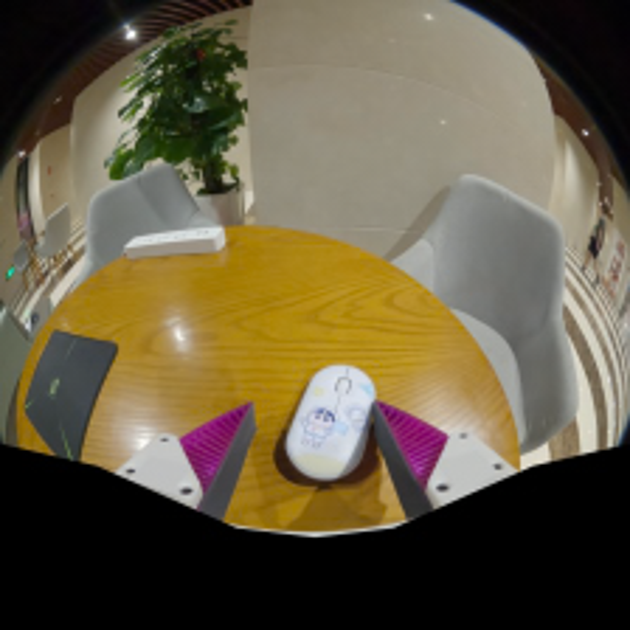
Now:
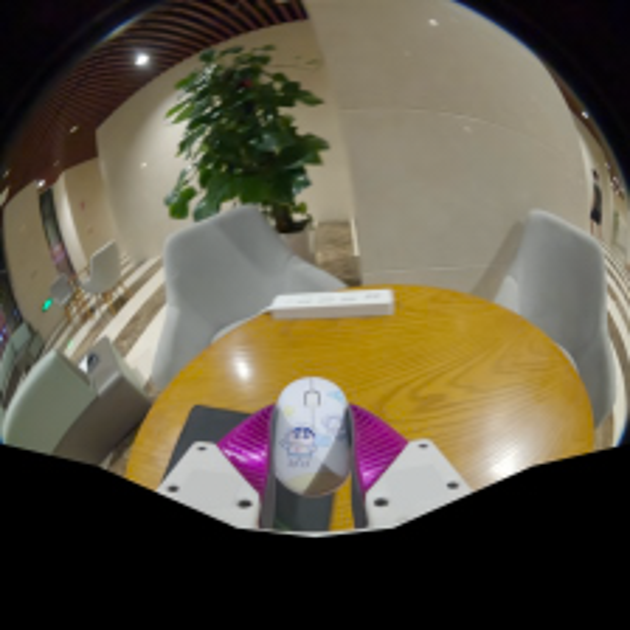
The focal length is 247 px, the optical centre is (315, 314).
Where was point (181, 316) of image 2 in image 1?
[92, 268]
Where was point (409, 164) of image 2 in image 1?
[313, 117]
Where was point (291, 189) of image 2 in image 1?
[211, 149]
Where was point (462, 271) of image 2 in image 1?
[372, 233]
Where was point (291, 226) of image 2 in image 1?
[219, 187]
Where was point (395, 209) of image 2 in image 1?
[293, 162]
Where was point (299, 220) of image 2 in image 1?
[229, 183]
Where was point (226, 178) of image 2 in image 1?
[156, 140]
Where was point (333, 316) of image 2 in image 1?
[168, 254]
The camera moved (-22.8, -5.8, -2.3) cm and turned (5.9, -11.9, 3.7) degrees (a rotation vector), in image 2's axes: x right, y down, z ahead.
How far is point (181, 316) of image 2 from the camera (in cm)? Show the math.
In image 1: (92, 268)
Lens distortion: too large to triangulate
Depth by eye ≈ 86.9 cm
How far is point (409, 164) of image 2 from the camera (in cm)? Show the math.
In image 1: (313, 117)
Lens distortion: too large to triangulate
Depth by eye ≈ 66.4 cm
